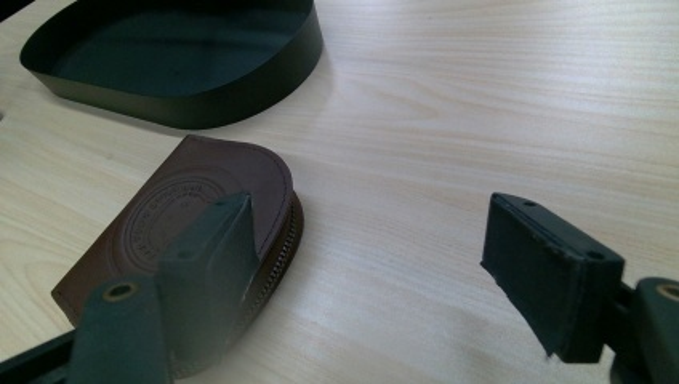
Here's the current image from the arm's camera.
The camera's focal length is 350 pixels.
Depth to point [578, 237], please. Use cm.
7.2 cm
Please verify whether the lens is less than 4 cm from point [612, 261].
no
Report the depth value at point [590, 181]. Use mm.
161 mm
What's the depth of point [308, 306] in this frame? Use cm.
15.4 cm
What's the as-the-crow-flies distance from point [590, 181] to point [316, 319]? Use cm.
14.0 cm
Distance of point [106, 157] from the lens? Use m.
0.243 m
